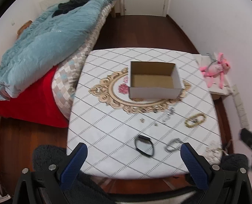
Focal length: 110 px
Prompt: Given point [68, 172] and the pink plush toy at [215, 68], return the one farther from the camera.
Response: the pink plush toy at [215, 68]

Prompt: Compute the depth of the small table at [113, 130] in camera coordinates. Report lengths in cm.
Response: 34.6 centimetres

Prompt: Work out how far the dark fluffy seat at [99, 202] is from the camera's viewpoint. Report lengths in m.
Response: 0.200 metres

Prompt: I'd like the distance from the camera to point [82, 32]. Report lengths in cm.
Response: 49.9 centimetres

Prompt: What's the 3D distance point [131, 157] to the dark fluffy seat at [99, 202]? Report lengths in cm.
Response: 16.9 centimetres

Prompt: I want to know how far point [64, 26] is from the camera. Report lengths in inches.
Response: 17.5 inches

